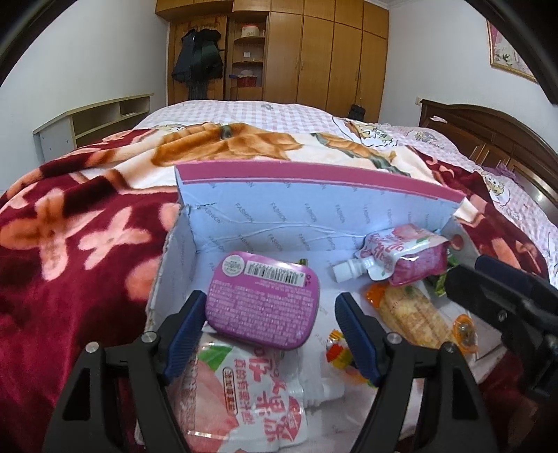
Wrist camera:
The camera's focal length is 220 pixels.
Q: How distant is point x=86, y=222 from point x=246, y=190?
[A] 9 inches [B] 2 inches [C] 5 inches
A: [A]
Q: What depth would a depth sensor at the camera report for point x=248, y=383?
[A] 4 inches [B] 6 inches [C] 9 inches
A: [A]
Q: How far is point x=264, y=170 from where the picture was taken?
[A] 11 inches [B] 5 inches
A: [B]
Q: Depth to point x=129, y=149, please.
[A] 37 inches [B] 12 inches [C] 21 inches
A: [B]
